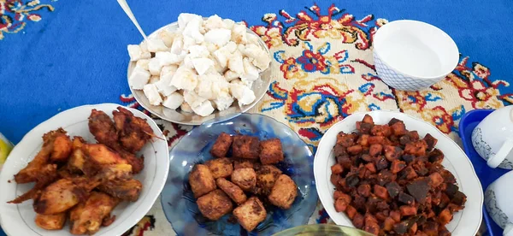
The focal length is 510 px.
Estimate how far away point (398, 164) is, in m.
0.673
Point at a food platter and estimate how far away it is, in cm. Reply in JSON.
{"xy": [191, 116], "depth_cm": 77.9}
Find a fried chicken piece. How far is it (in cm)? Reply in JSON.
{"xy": [113, 136], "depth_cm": 69.1}
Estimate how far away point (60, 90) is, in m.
0.854
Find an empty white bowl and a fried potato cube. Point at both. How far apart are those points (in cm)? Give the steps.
Empty white bowl: pixel (413, 55), depth ≈ 86.7 cm
Fried potato cube: pixel (215, 204), depth ≈ 67.1 cm
Offset in the image plane ≈ 39.1 cm
Depth offset = 86.7 - 67.1 = 19.6 cm
Total distance = sqrt(offset in the image plane^2 + depth offset^2) = sqrt(39.1^2 + 19.6^2) = 43.7 cm
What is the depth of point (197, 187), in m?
0.684
